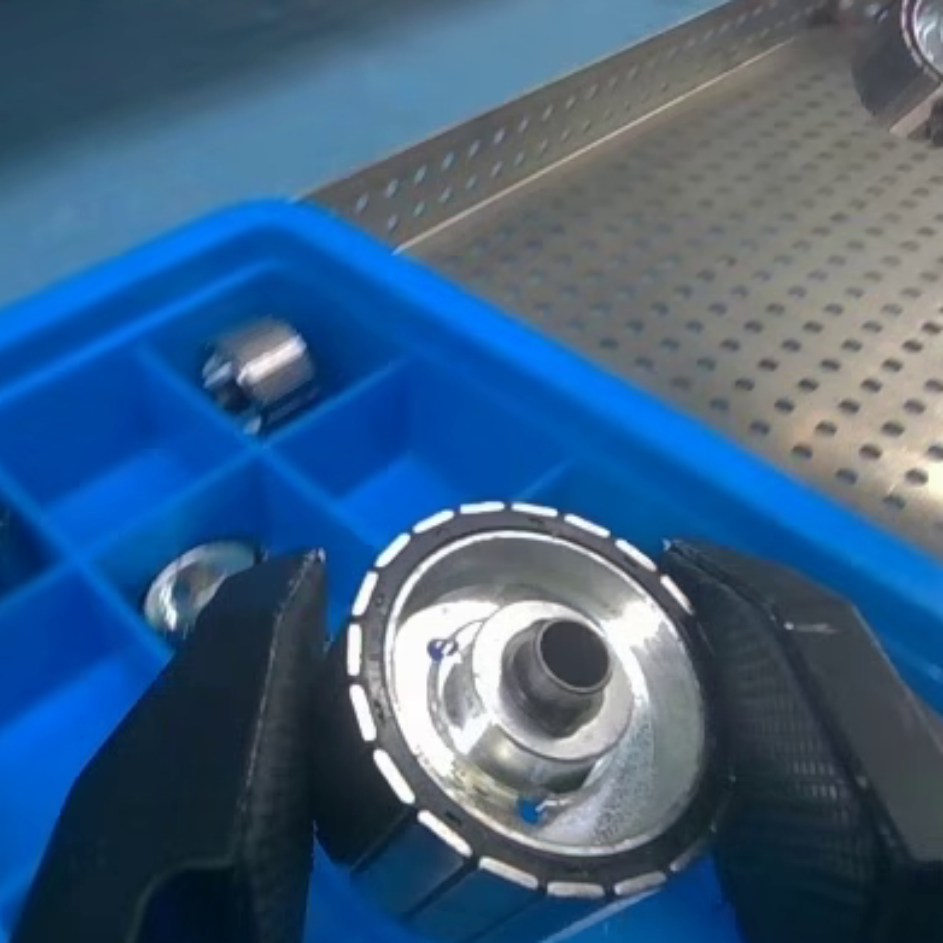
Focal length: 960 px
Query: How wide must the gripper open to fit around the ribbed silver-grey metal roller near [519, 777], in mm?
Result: 37
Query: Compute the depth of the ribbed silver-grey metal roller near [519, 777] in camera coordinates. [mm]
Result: 80
